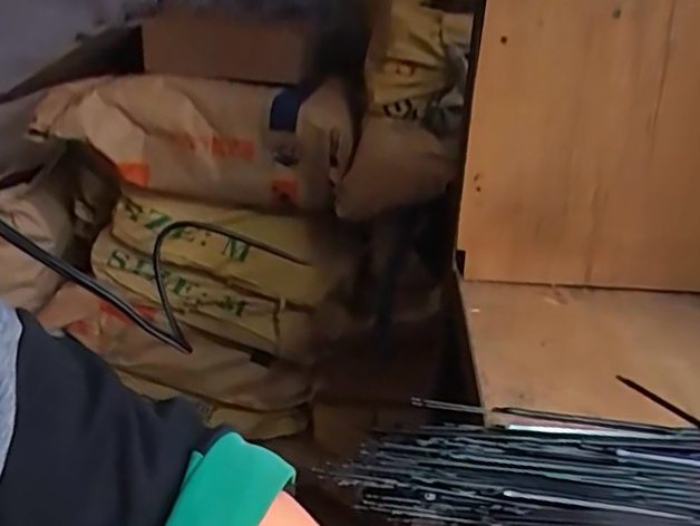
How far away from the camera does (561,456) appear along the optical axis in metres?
0.410

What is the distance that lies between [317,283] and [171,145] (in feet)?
1.062

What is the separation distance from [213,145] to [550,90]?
55.2 cm

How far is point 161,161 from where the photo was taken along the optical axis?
1.070 m

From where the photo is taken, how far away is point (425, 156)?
1044 mm

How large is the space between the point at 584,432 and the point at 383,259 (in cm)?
72.3

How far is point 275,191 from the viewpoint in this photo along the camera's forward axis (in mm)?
1090

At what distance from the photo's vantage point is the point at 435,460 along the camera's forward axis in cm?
40.1

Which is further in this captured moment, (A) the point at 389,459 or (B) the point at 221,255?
(B) the point at 221,255

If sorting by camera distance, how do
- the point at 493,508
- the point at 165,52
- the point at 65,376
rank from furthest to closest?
the point at 165,52 > the point at 493,508 > the point at 65,376

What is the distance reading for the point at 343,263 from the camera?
1.087m

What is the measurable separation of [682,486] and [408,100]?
78.9 centimetres

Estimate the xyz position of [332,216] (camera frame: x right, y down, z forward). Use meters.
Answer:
(-0.027, -0.073, 1.061)

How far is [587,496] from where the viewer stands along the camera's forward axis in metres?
0.386

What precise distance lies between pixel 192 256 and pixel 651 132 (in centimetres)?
79.3

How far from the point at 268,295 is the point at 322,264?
13.7 centimetres

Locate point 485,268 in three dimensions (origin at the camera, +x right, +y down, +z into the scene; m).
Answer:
(0.144, 0.005, 0.710)

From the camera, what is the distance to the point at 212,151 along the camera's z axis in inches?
41.88

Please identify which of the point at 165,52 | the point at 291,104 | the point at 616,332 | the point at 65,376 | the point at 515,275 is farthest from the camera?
the point at 165,52

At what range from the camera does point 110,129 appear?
106.2 cm

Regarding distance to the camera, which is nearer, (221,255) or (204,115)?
(204,115)

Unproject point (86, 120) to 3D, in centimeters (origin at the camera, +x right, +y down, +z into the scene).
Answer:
(-41.9, -22.6, 106.1)

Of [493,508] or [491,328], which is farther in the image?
[491,328]
